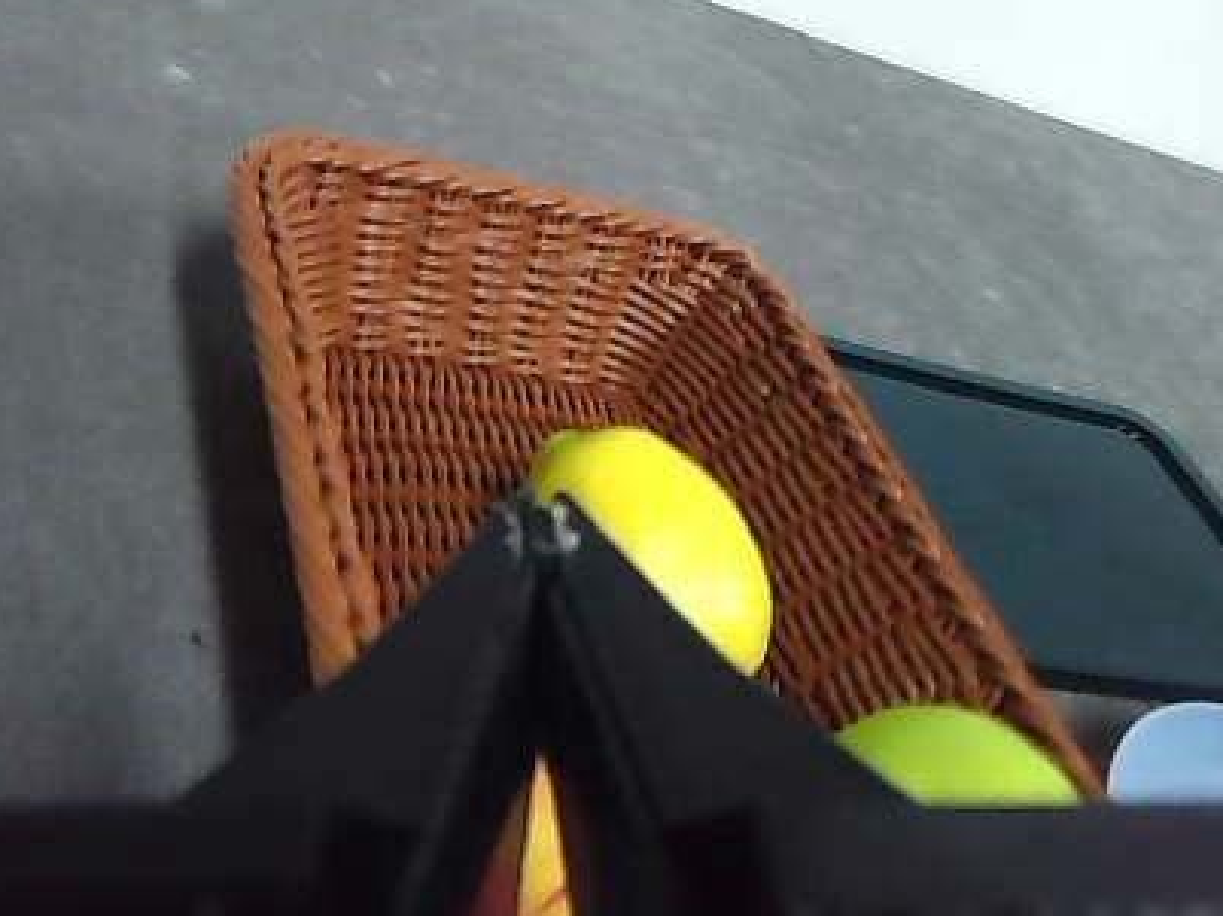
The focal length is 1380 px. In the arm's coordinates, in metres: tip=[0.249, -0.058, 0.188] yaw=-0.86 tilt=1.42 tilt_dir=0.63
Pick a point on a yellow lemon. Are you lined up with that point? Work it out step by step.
Yellow lemon: at (667, 543)
Spot straight below the gripper: below the image
Gap right in the image ≈ 0.086 m
Gap up in the image ≈ 0.153 m
Image right, in the arm's axes = (cos(yaw), sin(yaw)) = (cos(-0.86), sin(-0.86)) = (0.652, -0.758)
Image up, in the arm's axes = (-sin(yaw), cos(yaw)) = (0.758, 0.652)
Move = gap right · image right + gap up · image up = 0.086 · (0.652, -0.758) + 0.153 · (0.758, 0.652) = (0.172, 0.035) m
Goal = tip + move = (0.249, -0.058) + (0.172, 0.035) = (0.421, -0.023) m
Distance to move = √(0.172² + 0.035²) = 0.176 m
Lined up (within 0.02 m)? 0.176 ≥ 0.02, so no
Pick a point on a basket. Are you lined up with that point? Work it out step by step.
Basket: at (460, 321)
Spot straight below the gripper: below the image
Gap right in the image ≈ 0.041 m
Gap up in the image ≈ 0.271 m
Image right, in the arm's axes = (cos(yaw), sin(yaw)) = (cos(-0.86), sin(-0.86)) = (0.652, -0.758)
Image up, in the arm's axes = (-sin(yaw), cos(yaw)) = (0.758, 0.652)
Move = gap right · image right + gap up · image up = 0.041 · (0.652, -0.758) + 0.271 · (0.758, 0.652) = (0.232, 0.146) m
Goal = tip + move = (0.249, -0.058) + (0.232, 0.146) = (0.481, 0.088) m
Distance to move = √(0.232² + 0.146²) = 0.274 m
Lined up (within 0.02 m)? 0.274 ≥ 0.02, so no
